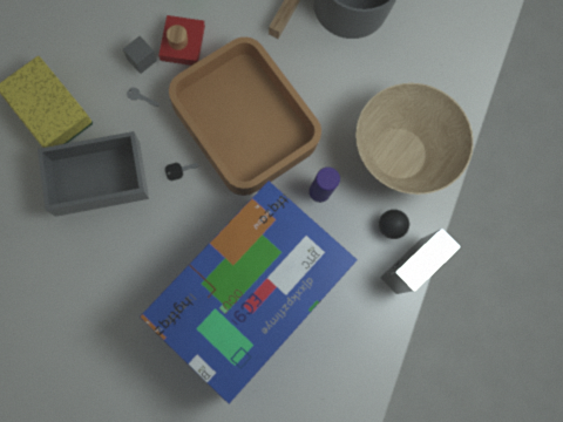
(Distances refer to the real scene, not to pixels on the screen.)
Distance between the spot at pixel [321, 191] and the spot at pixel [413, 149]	6.4 inches
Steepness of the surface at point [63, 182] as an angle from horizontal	0 deg
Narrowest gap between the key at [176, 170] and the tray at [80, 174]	1.1 inches
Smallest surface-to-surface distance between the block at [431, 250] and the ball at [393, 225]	0.8 inches
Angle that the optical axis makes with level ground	78 deg
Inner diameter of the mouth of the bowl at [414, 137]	5.7 inches
